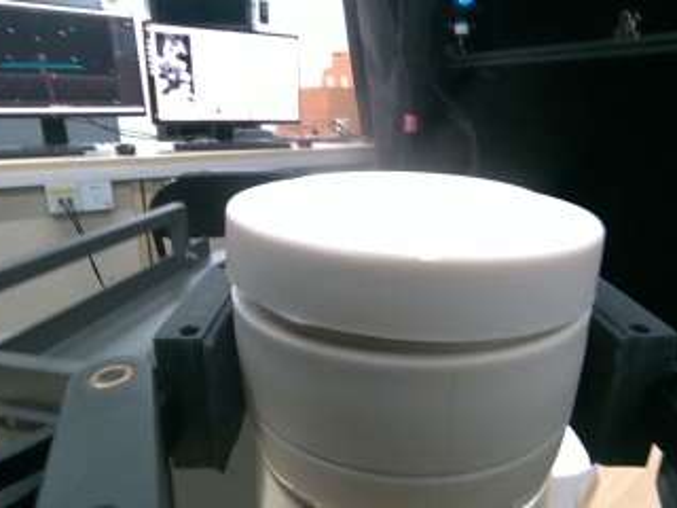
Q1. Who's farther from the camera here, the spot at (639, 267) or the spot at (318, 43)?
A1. the spot at (318, 43)

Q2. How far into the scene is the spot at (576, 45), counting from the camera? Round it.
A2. around 1.2 m

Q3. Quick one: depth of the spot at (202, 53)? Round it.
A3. around 1.8 m

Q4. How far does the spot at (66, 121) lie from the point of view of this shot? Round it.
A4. around 1.7 m

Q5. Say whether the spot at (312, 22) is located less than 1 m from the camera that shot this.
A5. no

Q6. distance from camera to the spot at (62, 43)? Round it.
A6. around 1.6 m

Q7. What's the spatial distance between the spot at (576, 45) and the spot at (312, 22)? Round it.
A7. around 2.4 m

